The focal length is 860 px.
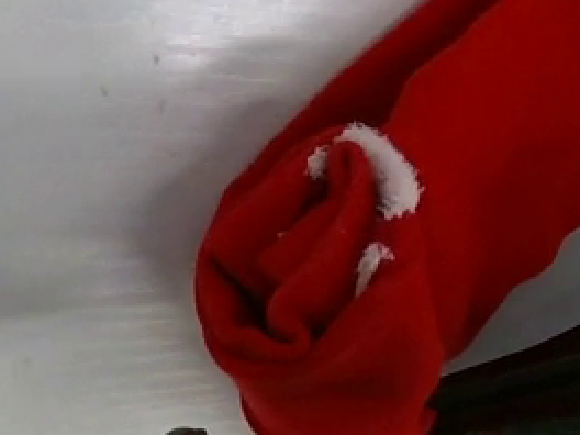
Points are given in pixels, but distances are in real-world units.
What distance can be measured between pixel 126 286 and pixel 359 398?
0.169ft

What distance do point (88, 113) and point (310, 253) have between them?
0.046 metres

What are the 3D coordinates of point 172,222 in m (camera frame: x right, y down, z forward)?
(-0.023, 0.002, 0.173)

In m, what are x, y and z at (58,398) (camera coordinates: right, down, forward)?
(-0.048, 0.038, 0.179)

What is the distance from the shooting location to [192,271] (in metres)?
0.179

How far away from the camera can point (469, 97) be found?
0.174 metres

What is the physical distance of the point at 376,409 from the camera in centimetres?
17.0

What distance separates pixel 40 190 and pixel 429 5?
8.2 cm

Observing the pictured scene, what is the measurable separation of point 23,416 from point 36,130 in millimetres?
61

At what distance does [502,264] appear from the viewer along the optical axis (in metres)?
0.199

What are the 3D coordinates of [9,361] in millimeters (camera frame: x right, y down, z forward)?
(-55, 29, 172)

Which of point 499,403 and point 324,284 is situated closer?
point 324,284

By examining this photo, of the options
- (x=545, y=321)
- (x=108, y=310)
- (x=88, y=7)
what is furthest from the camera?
(x=545, y=321)

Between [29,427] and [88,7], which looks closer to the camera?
[88,7]

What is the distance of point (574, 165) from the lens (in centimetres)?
19.5

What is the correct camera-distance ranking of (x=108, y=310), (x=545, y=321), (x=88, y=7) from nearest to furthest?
(x=88, y=7), (x=108, y=310), (x=545, y=321)

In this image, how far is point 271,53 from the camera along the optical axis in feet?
0.547

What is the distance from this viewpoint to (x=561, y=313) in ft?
0.758

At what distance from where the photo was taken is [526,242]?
0.199 m

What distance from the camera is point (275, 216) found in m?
0.168

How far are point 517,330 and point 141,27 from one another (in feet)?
0.420

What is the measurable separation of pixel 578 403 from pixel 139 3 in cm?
11.4

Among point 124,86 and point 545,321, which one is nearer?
point 124,86
